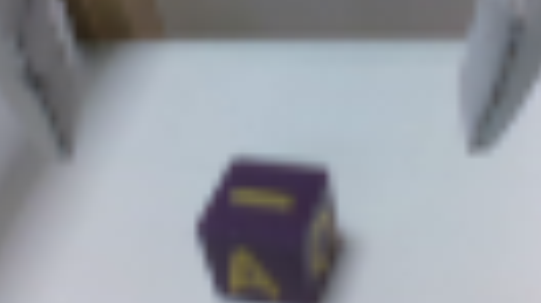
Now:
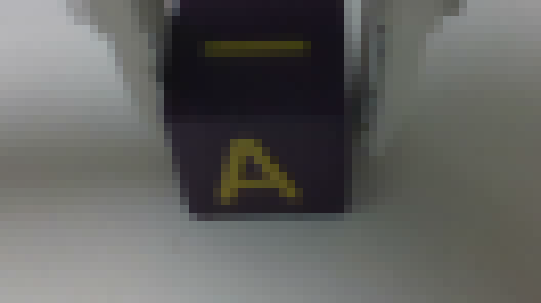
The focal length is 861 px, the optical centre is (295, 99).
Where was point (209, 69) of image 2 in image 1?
[252, 217]
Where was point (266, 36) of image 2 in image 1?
[293, 202]
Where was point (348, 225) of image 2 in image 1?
out of view
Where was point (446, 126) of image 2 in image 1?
[403, 281]
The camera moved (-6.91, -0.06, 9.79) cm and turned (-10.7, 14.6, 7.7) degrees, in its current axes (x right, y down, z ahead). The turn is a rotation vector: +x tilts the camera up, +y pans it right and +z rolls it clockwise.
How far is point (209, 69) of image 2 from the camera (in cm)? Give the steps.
In image 1: (252, 217)
Lens distortion: small
With the camera's turn undone = (252, 217) rotated by (10.7, -14.6, -7.7) degrees = (32, 77)
Disparity in x = 32 - 209 = -177 px
Pixels from centre = 32 - 295 = -263 px
Depth = (focal length * move right - pixels from centre * move ahead) / disparity = (861 * (-6.91) - (-263) * 9.79) / (-177) = (-5949.51 - (-2574.77)) / (-177) = -3374.74 / (-177) = 19.1 cm
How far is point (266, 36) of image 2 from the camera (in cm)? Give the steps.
In image 1: (293, 202)
Lens distortion: small
With the camera's turn undone = (293, 202) rotated by (10.7, -14.6, -7.7) degrees = (73, 55)
Disparity in x = 73 - 266 = -193 px
Pixels from centre = 73 - 295 = -222 px
Depth = (focal length * move right - pixels from centre * move ahead) / disparity = (861 * (-6.91) - (-222) * 9.79) / (-193) = (-5949.51 - (-2173.38)) / (-193) = -3776.13 / (-193) = 19.6 cm
